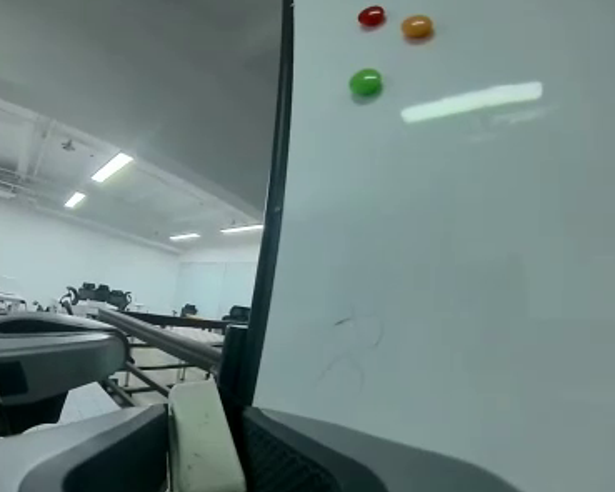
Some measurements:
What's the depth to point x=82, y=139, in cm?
278.1 centimeters

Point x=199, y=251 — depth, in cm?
565.6 centimeters

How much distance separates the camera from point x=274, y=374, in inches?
7.7 inches

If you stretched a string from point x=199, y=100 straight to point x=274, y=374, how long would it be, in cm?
233.4 centimeters

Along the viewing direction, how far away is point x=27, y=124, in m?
2.186 meters

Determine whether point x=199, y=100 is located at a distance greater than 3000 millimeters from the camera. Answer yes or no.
No

